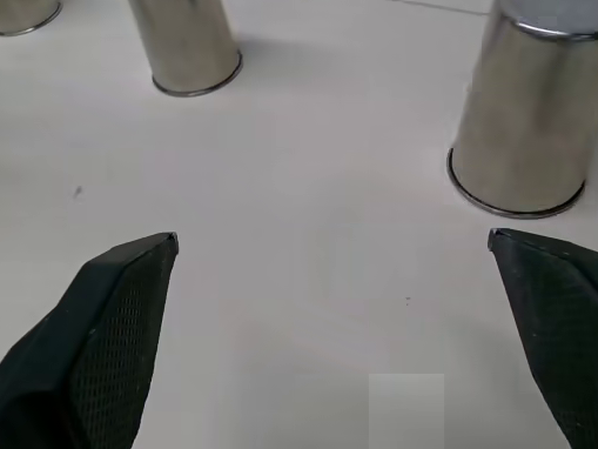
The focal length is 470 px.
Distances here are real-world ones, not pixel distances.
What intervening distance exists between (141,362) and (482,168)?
0.158 meters

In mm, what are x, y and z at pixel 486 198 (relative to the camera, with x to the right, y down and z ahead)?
(79, -11, 197)

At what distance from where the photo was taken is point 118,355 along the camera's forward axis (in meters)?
0.070

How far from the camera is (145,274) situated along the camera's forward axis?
0.082m

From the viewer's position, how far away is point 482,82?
17.4cm

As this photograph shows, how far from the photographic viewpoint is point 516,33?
151 millimetres

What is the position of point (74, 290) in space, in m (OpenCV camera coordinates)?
(-0.034, 0.010, 0.070)

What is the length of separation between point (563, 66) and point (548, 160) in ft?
0.126

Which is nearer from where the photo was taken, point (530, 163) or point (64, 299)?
point (64, 299)

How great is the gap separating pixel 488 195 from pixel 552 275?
122 millimetres

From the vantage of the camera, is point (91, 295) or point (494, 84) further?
point (494, 84)

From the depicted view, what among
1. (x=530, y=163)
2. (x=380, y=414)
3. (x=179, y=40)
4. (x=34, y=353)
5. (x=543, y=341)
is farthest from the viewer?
(x=179, y=40)

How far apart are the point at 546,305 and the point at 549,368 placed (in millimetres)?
11

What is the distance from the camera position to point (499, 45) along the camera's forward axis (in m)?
0.159

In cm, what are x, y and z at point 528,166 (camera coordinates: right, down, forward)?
(8.8, -2.2, 17.9)

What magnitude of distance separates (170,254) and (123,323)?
3.1 cm

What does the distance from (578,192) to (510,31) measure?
8.5cm

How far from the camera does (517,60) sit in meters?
0.156

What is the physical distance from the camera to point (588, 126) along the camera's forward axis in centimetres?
16.8

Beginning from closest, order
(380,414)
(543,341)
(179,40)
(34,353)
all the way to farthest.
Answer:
(34,353) < (543,341) < (380,414) < (179,40)

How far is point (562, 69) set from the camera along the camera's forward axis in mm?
151

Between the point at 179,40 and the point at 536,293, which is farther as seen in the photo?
the point at 179,40

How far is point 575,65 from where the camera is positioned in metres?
0.150
